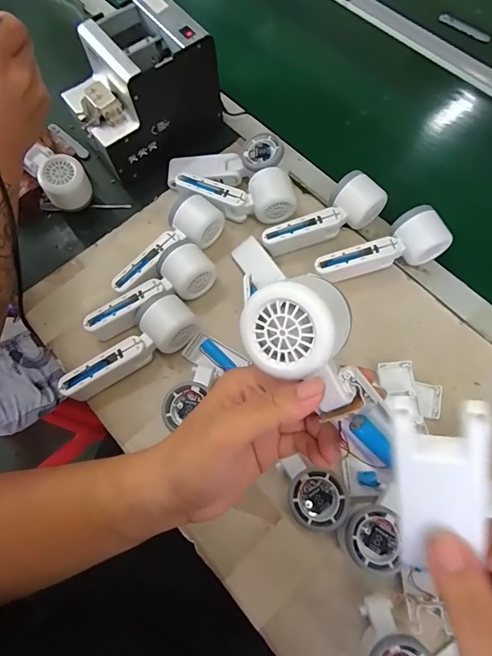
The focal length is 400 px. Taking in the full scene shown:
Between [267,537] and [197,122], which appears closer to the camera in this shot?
[267,537]

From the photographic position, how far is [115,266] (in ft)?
1.80

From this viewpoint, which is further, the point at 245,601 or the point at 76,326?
the point at 76,326

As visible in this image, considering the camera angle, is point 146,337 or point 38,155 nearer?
point 146,337

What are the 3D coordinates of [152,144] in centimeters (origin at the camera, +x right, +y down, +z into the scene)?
(-12.9, -25.5, 56.1)

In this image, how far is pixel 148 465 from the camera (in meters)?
0.26

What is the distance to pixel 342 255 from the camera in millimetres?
492

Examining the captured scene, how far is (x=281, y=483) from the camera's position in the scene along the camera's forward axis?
0.43m

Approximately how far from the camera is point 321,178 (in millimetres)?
605

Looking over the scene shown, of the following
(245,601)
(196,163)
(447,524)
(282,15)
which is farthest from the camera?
(282,15)

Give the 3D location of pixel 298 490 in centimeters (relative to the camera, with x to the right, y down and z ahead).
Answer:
(5.1, 15.7, 39.1)

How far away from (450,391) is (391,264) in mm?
171

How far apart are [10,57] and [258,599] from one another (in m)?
0.59

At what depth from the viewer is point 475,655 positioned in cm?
17.5

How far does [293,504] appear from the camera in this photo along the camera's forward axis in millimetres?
384

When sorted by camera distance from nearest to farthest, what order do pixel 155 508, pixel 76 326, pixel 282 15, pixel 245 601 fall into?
pixel 155 508, pixel 245 601, pixel 76 326, pixel 282 15

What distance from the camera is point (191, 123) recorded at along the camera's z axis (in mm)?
567

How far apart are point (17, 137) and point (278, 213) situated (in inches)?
12.25

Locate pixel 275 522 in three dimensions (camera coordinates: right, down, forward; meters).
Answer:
(0.031, 0.204, 0.424)

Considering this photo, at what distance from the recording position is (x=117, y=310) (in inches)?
18.98

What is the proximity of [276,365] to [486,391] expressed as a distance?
0.35 m

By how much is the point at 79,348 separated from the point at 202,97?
369 millimetres

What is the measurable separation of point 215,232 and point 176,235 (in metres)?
0.05
